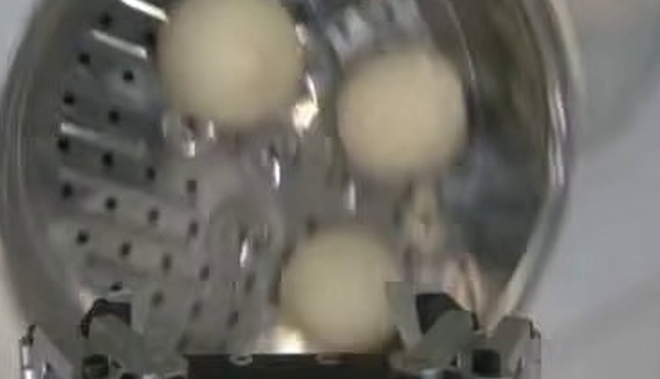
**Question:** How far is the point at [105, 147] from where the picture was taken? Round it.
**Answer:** around 12in

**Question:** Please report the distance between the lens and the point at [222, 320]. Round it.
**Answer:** around 14in

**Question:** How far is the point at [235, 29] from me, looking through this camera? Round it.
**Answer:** around 12in

